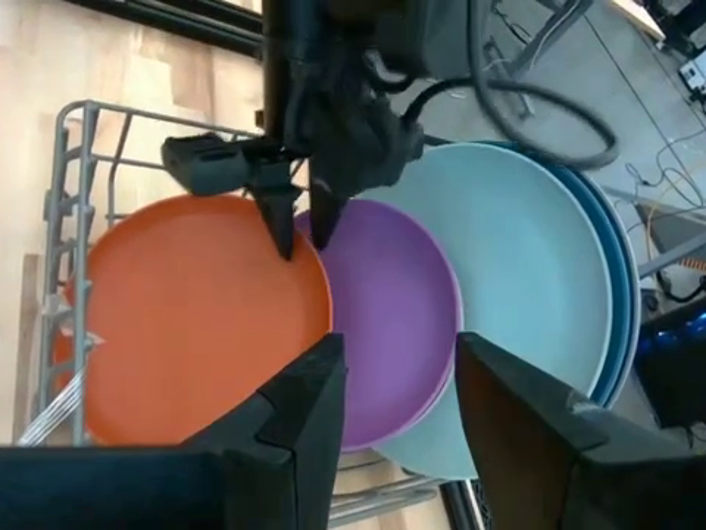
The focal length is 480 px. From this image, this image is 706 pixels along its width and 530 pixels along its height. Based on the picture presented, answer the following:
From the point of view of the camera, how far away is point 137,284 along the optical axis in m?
0.35

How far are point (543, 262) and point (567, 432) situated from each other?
0.946 feet

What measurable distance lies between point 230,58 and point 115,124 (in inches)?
8.17

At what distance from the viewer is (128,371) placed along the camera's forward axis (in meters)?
0.33

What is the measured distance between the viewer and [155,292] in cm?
34.9

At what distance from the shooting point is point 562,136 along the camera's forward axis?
306.1 cm

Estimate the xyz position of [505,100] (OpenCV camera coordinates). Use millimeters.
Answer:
(941, -1013, 2925)

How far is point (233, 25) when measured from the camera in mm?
643

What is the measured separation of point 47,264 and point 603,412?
0.42 meters

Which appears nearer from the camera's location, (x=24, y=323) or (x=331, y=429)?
(x=331, y=429)

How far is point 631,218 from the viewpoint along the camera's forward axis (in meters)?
2.92

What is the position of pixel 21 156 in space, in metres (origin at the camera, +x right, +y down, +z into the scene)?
(-0.296, -0.096, 0.421)

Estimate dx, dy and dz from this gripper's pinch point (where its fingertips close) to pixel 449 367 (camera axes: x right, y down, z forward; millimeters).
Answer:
(57, 53, 225)

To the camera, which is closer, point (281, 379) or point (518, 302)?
point (281, 379)

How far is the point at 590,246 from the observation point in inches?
12.04

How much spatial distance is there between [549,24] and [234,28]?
293.5 centimetres

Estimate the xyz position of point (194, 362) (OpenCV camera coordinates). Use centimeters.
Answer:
(-11.5, 7.1, 34.4)

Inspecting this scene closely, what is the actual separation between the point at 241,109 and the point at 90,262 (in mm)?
323

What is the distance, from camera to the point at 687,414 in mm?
2039

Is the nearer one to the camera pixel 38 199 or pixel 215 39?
pixel 38 199

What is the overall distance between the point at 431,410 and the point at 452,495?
0.17 m

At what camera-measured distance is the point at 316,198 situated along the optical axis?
0.36m

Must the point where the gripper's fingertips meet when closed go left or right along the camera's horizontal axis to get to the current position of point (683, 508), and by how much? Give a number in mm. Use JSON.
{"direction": "right", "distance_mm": 19}

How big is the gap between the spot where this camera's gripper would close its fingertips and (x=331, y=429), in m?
0.03

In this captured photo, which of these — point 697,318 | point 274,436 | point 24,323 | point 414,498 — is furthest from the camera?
point 697,318

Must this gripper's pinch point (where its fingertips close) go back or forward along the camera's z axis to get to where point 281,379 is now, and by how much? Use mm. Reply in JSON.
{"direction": "back", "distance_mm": 31}

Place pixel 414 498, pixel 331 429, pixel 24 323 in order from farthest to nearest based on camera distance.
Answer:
pixel 414 498
pixel 24 323
pixel 331 429
